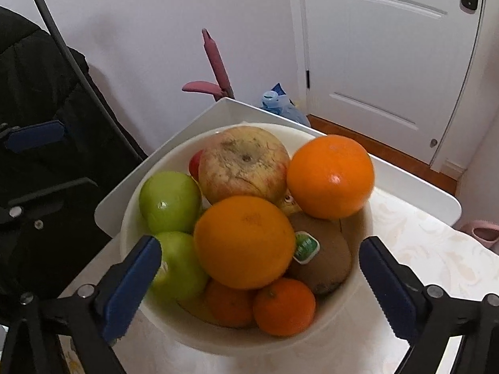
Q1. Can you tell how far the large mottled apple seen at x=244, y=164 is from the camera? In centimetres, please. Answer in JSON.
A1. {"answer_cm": 16.8}

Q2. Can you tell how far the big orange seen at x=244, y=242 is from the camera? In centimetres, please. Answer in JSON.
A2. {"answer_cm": 12.2}

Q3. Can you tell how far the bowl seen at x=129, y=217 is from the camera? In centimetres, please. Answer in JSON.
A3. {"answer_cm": 18.9}

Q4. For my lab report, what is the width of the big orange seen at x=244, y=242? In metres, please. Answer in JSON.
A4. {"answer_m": 0.057}

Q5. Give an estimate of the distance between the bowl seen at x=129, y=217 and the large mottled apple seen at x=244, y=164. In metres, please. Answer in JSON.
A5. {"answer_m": 0.114}

